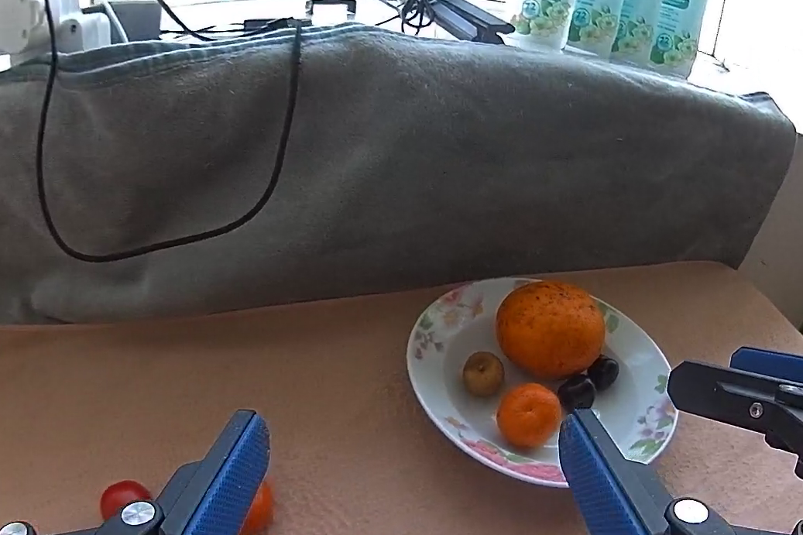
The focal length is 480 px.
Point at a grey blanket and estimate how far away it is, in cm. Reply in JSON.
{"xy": [438, 161], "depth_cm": 28.4}
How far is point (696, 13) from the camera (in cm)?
43.3
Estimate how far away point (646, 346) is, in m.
0.310
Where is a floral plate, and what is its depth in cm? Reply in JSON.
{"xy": [636, 409], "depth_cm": 27.6}
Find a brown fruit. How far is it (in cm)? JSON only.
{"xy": [482, 371], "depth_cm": 28.5}
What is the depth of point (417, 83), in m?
0.261
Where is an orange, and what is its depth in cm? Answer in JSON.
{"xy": [550, 329], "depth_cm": 27.6}
